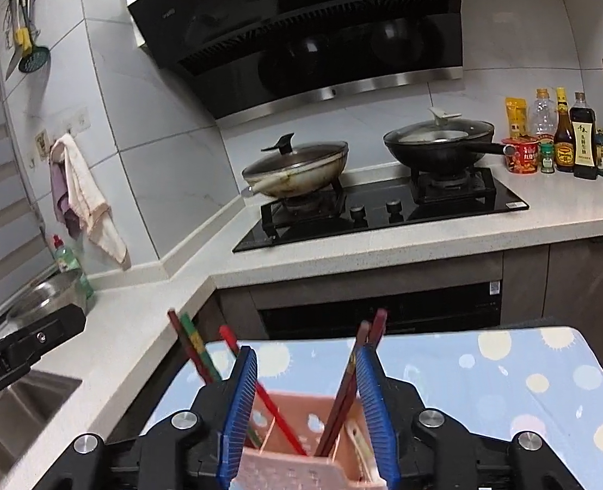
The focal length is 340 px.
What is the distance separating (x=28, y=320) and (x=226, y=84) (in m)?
0.930

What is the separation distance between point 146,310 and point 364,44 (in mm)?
960

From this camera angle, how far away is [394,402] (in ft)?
0.275

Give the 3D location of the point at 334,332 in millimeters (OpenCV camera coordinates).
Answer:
(81, 217, 814)

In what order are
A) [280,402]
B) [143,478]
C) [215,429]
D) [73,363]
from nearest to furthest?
[143,478], [215,429], [280,402], [73,363]

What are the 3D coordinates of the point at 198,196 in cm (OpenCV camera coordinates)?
(-33.3, -16.1, 105.3)

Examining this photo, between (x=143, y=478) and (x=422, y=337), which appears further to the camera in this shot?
(x=422, y=337)

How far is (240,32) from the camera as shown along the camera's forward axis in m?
0.797

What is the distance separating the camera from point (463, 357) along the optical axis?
41.8 cm

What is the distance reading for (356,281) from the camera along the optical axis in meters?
0.733

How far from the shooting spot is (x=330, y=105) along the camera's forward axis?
1.133 metres

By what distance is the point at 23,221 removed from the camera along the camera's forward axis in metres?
0.820

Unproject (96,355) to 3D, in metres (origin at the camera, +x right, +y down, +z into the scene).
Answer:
(-0.422, 0.217, 0.570)

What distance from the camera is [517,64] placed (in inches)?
35.46

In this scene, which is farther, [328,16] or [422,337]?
[328,16]

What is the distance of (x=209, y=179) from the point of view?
1.142 meters

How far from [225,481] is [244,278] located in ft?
2.378

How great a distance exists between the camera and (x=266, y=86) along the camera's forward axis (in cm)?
105.3

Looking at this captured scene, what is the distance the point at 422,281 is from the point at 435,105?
27.65 inches

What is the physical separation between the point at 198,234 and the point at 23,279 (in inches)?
24.13

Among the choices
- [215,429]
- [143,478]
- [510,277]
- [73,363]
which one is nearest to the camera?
[143,478]

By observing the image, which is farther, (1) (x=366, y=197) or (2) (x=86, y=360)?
(1) (x=366, y=197)

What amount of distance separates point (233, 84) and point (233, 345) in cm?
99.8
